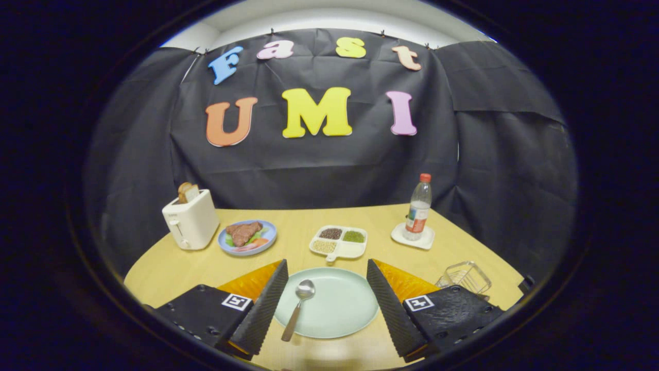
Query: the depth at the spoon at (298, 304)? Answer in a sentence.
Result: The spoon at (298, 304) is at a depth of 23.2 centimetres.
Query: please estimate depth for the pale green plate at (343, 308)
Answer in a sentence.
Result: Seen from the camera, the pale green plate at (343, 308) lies at a depth of 22.7 centimetres.
Query: what is distance of the point at (366, 107) to the camera
Answer in a sentence.
Result: Relative to the camera, the point at (366, 107) sits at a depth of 77.2 centimetres.
Query: the depth at the point at (431, 84)? Answer in a sentence.
Result: In camera coordinates, the point at (431, 84) has a depth of 71.3 centimetres.
